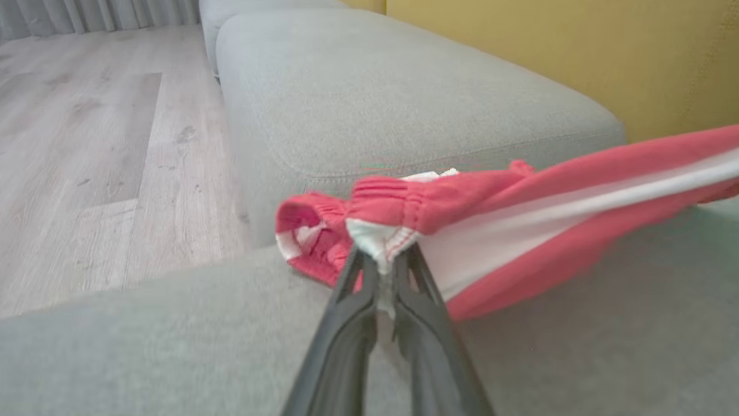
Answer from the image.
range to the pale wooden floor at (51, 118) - 1.388m
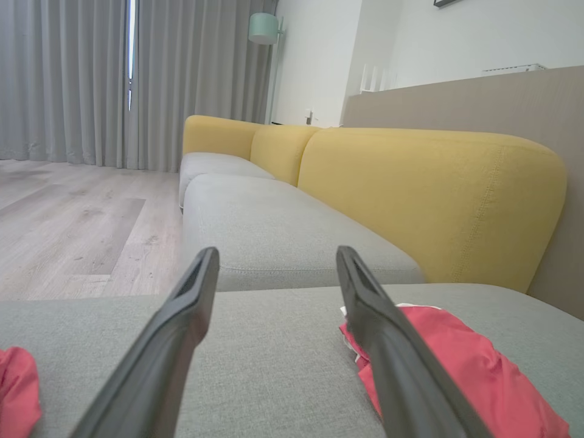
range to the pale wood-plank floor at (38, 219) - 1.464m
